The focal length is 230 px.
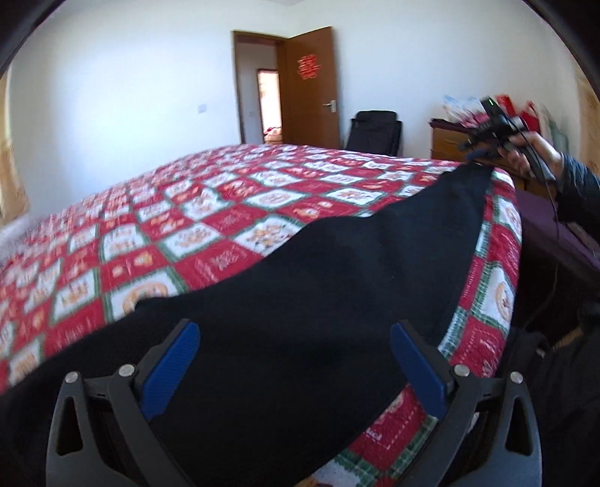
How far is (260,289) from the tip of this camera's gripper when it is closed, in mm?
50

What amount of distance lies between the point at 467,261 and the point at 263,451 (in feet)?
0.880

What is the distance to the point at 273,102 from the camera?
404.6 centimetres

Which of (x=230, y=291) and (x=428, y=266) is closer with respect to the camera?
(x=230, y=291)

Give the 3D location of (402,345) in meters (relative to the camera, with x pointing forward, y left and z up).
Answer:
(0.087, -0.048, -0.039)

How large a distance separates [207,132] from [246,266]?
96.79 inches

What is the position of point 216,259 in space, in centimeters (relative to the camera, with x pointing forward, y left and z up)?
(25.1, 8.7, -0.4)

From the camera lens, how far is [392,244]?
22.6cm

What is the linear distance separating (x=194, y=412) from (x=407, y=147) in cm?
250.6

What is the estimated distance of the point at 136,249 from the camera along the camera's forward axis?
286mm

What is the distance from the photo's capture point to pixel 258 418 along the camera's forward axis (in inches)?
4.03

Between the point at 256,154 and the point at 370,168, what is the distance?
0.529 metres

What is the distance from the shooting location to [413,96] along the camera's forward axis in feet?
5.247

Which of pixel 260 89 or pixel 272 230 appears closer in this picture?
pixel 272 230

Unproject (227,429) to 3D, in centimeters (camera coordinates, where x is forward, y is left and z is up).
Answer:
(9.5, 3.5, -9.4)

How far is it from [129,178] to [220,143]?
1.071 meters

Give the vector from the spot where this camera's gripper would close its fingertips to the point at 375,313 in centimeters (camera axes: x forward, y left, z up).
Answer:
(3.0, -6.2, -0.9)

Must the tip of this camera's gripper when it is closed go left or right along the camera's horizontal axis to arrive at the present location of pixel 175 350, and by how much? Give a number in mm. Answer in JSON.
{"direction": "left", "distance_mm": 48}

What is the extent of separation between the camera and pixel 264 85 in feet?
12.332

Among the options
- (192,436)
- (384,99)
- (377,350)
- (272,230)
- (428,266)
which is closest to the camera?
(192,436)

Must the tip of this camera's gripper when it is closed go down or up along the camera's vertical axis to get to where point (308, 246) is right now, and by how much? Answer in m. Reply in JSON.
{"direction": "up", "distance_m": 0.043}

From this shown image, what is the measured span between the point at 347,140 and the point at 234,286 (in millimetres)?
2573

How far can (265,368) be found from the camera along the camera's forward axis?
128mm

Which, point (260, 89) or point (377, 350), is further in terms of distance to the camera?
point (260, 89)

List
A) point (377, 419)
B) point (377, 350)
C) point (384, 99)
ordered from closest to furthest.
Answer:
point (377, 419)
point (377, 350)
point (384, 99)

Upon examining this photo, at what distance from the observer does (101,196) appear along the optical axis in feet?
2.508

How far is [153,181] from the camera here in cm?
74.8
